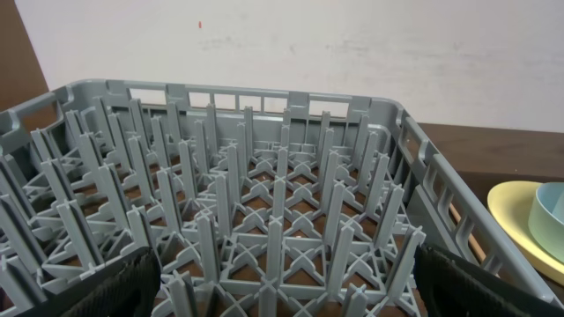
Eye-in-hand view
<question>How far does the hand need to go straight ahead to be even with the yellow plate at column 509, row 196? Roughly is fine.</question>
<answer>around 246mm</answer>
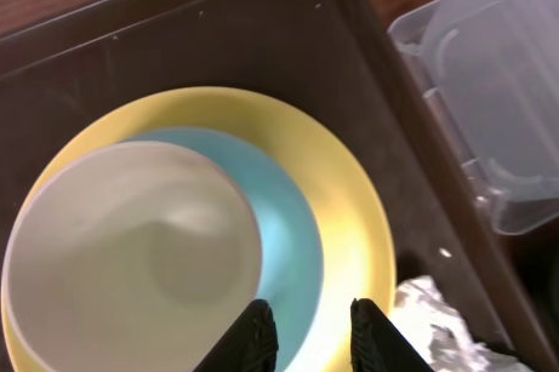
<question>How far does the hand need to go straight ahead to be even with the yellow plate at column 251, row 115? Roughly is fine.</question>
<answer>around 128mm</answer>
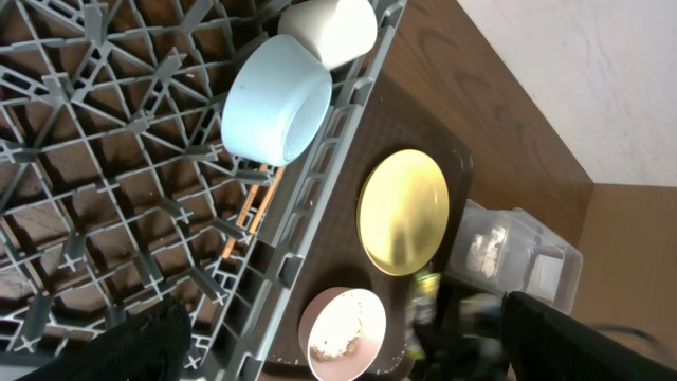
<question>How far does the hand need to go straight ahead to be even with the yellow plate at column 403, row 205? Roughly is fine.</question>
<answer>around 384mm</answer>
